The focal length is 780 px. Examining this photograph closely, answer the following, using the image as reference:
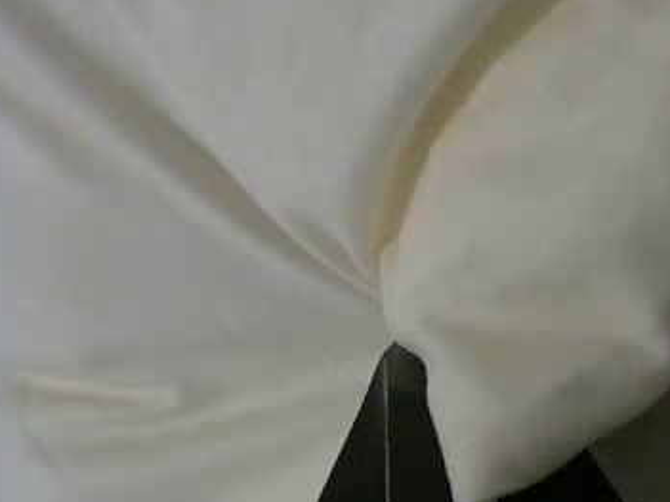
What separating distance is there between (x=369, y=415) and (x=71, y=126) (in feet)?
0.249

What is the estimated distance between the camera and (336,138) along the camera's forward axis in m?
0.084

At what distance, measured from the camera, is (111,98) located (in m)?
0.116

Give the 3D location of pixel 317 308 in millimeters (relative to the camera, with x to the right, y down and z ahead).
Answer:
(-2, 8, 106)

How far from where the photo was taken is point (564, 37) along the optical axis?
2.70 inches

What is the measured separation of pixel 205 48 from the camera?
9.4 centimetres

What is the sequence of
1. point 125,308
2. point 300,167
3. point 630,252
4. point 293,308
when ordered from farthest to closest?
point 125,308
point 293,308
point 300,167
point 630,252

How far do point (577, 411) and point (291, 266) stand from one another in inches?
1.90

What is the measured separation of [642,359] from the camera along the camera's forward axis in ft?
0.218

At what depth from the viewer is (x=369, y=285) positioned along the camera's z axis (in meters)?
0.093

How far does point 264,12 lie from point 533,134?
0.109ft

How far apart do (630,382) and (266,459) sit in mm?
71

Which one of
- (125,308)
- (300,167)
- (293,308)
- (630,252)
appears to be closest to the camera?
(630,252)

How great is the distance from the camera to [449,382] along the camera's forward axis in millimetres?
71

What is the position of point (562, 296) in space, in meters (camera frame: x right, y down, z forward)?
(0.020, 0.004, 0.068)

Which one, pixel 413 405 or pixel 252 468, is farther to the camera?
pixel 252 468

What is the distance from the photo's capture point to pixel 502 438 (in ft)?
0.225

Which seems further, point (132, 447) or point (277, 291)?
point (132, 447)

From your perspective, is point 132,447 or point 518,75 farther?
point 132,447

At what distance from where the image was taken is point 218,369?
0.127 m

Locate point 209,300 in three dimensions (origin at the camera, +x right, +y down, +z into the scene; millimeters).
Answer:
(-19, 8, 122)

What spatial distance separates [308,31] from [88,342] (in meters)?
0.083
